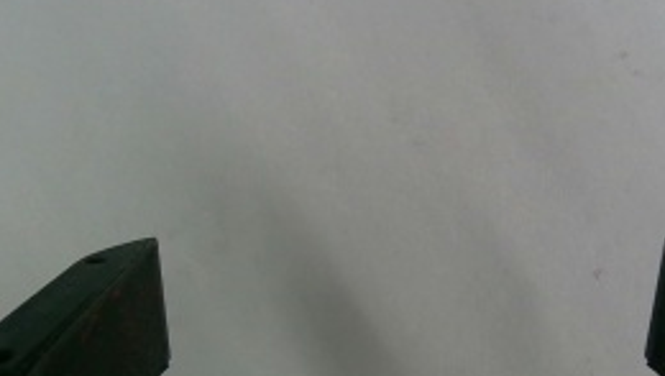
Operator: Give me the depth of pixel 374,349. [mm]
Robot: 145 mm
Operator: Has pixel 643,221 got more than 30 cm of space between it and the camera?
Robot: no
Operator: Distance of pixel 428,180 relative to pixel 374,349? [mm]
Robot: 47 mm
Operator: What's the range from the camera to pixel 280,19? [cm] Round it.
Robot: 15 cm
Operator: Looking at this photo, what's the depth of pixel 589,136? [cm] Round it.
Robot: 15 cm
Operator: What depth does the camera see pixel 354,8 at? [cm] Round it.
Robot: 15 cm
